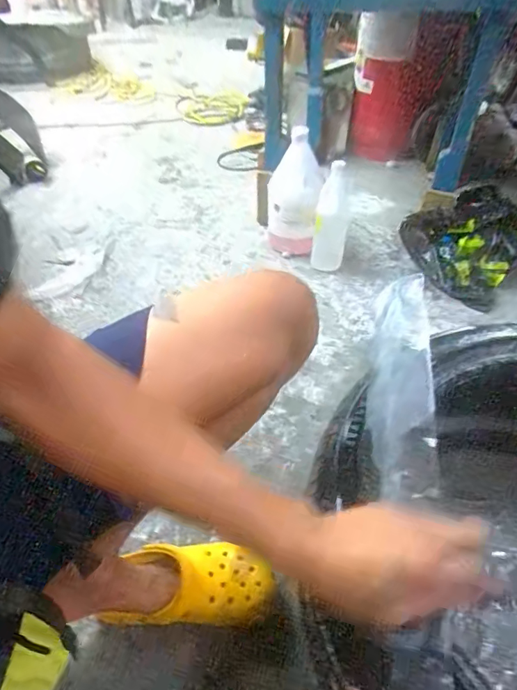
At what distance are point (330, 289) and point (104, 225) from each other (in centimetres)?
81.2

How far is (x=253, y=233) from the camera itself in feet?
4.883

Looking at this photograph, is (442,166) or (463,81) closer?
(463,81)

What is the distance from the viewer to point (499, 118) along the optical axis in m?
2.307

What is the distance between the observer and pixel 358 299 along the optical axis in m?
1.147

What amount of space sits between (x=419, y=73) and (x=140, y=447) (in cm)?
166.0

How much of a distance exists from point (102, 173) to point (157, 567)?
70.48 inches

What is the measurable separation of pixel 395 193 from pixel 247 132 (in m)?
0.848

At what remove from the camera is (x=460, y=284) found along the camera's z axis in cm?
121.9

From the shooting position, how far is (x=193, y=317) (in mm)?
461

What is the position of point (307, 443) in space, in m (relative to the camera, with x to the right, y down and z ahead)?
(0.090, 0.181, 0.814)

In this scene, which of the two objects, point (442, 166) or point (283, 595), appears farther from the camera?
point (442, 166)

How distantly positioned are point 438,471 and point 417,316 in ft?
0.744

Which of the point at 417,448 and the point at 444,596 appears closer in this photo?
the point at 444,596

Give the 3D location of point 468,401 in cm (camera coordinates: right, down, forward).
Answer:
(31.0, 8.6, 67.4)

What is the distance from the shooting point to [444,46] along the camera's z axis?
140.9 cm

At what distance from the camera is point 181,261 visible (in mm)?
1321

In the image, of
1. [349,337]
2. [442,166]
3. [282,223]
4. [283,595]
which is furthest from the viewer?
[442,166]

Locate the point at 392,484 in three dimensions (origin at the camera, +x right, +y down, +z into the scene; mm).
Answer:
(129, 136, 428)

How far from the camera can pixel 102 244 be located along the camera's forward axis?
1.356 meters

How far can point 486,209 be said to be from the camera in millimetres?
1293

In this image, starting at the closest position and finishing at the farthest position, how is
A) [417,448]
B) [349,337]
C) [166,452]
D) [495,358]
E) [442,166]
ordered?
[166,452], [417,448], [495,358], [349,337], [442,166]

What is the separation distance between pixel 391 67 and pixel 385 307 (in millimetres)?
1330
